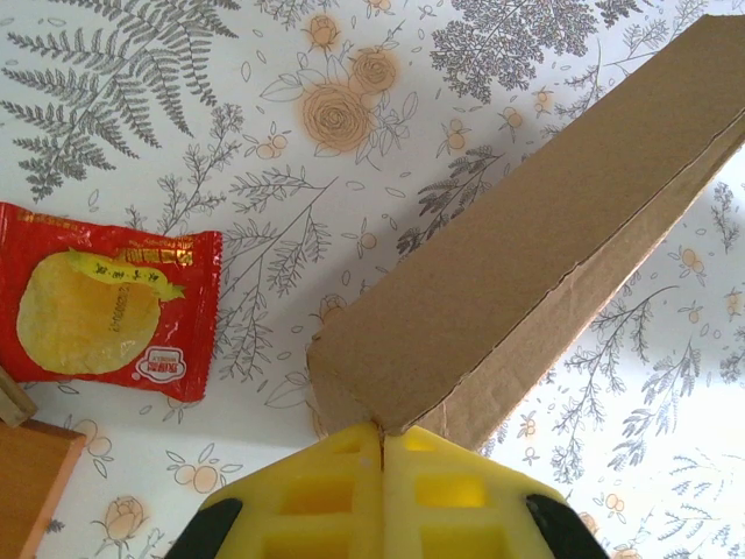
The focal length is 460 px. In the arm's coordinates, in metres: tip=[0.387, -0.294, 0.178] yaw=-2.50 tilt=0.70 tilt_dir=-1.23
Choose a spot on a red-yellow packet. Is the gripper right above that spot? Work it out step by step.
Red-yellow packet: pixel (105, 297)
Where the gripper would land: (311, 404)
Offset right in the picture ~ -0.100 m
Offset up in the picture ~ 0.051 m
Picture right, in the arm's axes = (cos(yaw), sin(yaw)) = (cos(-2.50), sin(-2.50)) = (-0.801, -0.598)
Picture up, in the arm's axes = (-sin(yaw), cos(yaw)) = (0.598, -0.801)
Move = offset right * picture right + offset up * picture up = -0.100 * (-0.801, -0.598) + 0.051 * (0.598, -0.801) = (0.111, 0.019) m
Target = tip + move = (0.387, -0.294) + (0.111, 0.019) = (0.498, -0.275) m
Length of the move = sqrt(0.111**2 + 0.019**2) = 0.113 m
Lined up (within 0.02 m)? 0.113 >= 0.02, so no
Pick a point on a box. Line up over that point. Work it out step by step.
Box: pixel (524, 268)
Where the gripper would land: (311, 404)
Offset right in the picture ~ 0.034 m
Offset up in the picture ~ 0.038 m
Picture right, in the arm's axes = (cos(yaw), sin(yaw)) = (cos(-2.50), sin(-2.50)) = (-0.801, -0.598)
Picture up, in the arm's axes = (-sin(yaw), cos(yaw)) = (0.598, -0.801)
Move = offset right * picture right + offset up * picture up = 0.034 * (-0.801, -0.598) + 0.038 * (0.598, -0.801) = (-0.005, -0.051) m
Target = tip + move = (0.387, -0.294) + (-0.005, -0.051) = (0.382, -0.345) m
Length of the move = sqrt((-0.005)**2 + (-0.051)**2) = 0.051 m
Already lined up (within 0.02 m)? 0.051 >= 0.02, so no
